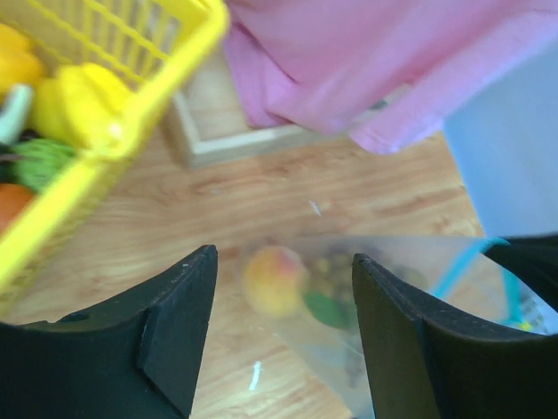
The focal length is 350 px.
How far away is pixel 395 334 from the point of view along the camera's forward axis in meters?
0.088

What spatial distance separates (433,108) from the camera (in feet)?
1.042

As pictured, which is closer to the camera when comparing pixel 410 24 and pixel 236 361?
pixel 410 24

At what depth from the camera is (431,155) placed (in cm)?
69.2

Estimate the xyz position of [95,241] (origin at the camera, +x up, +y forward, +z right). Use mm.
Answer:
(-36, 396, -209)

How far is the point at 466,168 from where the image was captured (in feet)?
2.397

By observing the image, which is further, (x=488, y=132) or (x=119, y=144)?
(x=488, y=132)

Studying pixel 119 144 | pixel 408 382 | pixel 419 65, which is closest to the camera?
pixel 408 382

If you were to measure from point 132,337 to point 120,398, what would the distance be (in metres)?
0.012

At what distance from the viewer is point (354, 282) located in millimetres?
140

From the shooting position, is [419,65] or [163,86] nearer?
[163,86]

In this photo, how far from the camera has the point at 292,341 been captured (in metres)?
0.457

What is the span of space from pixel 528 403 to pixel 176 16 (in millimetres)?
303

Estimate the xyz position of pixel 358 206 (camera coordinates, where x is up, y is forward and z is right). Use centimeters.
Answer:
(0.4, 57.4, 13.2)

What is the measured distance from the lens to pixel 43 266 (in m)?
0.350

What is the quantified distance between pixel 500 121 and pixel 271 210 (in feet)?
1.723

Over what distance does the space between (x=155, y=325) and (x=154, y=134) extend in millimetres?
421

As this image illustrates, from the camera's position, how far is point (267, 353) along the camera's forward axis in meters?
0.443

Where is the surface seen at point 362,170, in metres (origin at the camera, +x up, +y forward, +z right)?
(0.068, 0.600, 0.144)

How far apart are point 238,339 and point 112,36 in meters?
0.356

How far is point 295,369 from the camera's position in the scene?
1.485 ft

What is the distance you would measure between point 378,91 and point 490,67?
126mm

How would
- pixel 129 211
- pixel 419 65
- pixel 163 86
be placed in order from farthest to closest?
pixel 129 211, pixel 419 65, pixel 163 86
